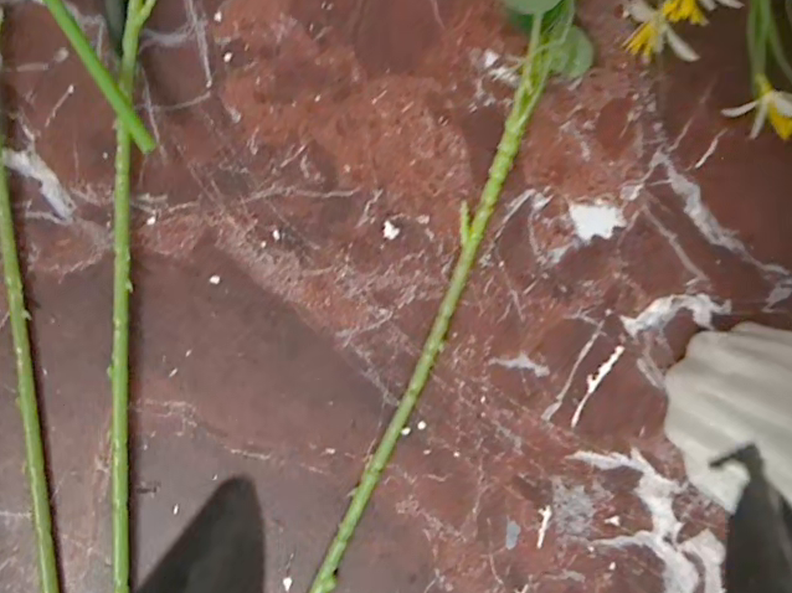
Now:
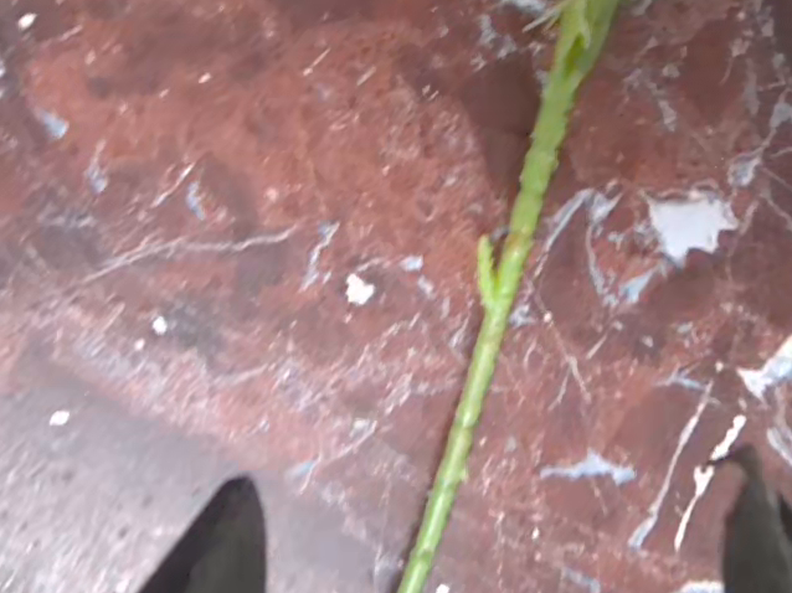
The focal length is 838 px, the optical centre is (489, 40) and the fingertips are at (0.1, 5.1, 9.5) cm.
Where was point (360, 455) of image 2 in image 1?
[381, 331]
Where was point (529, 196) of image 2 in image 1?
[493, 182]
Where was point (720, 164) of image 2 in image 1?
[616, 185]
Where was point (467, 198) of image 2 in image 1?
[459, 185]
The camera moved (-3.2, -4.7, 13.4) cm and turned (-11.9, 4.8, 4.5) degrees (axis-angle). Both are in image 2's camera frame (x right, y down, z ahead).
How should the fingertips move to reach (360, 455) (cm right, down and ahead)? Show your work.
Same point in image 1: (381, 331)
Lens distortion: small
Corrected for the turn = (381, 331) rotated by (11.9, -4.8, -4.5) degrees = (331, 159)
Shift in y = 159 − 455 = -296 px
Pixels from centre = 159 − 40 = 119 px
Depth = (focal length × move down − pixels from centre × move ahead) / shift = (838 × (-4.7) − 119 × 13.4) / (-296) = (-3938.6 − 1594.6) / (-296) = -5533.2 / (-296) = 18.7 cm
Right of the camera ≈ -2.9 cm
Down from the camera ≈ 8.7 cm
From the fingertips = (right, down, depth) − fingertips = (-2.9, 8.7, 18.7) − (0.1, 5.1, 9.5) = (-3.0, 3.6, 9.2) cm
Is that point where the fingertips would close? no
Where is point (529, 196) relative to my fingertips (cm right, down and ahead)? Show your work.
Same point in image 1: (493, 182)
Lens distortion: small
Corrected for the turn = (493, 182) rotated by (11.9, -4.8, -4.5) degrees = (427, 9)
Shift in y = 9 − 196 = -187 px
Pixels from centre = 9 − 40 = -31 px
Depth = (focal length × move down − pixels from centre × move ahead) / shift = (838 × (-4.7) − (-31) × 13.4) / (-187) = (-3938.6 − (-415.4)) / (-187) = -3523.2 / (-187) = 18.8 cm
Right of the camera ≈ 0.9 cm
Down from the camera ≈ 3.3 cm
From the fingertips = (right, down, depth) − fingertips = (0.9, 3.3, 18.8) − (0.1, 5.1, 9.5) = (0.8, -1.8, 9.3) cm
Is that point where the fingertips would close? no
